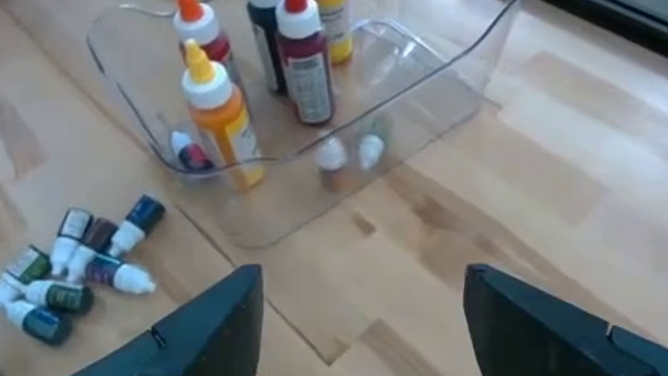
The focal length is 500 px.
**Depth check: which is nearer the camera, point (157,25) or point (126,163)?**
Point (126,163).

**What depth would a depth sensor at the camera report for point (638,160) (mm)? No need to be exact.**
351 millimeters.

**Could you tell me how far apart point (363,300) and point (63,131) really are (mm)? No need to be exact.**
294 millimeters.

